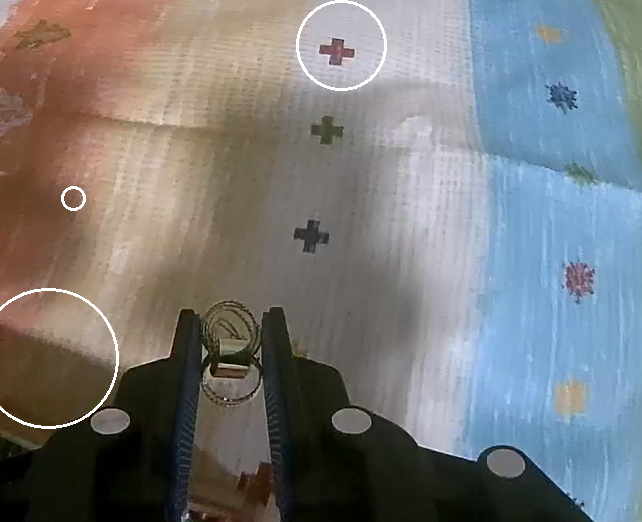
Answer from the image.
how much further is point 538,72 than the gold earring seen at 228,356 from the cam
About 15.8 cm
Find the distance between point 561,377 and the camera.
About 21.5 cm
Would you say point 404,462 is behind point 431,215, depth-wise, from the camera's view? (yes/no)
No
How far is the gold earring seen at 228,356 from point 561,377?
About 17.2 cm
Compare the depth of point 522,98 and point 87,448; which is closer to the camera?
Point 87,448
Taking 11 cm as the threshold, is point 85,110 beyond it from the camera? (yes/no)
Yes
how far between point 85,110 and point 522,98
About 25.2 cm
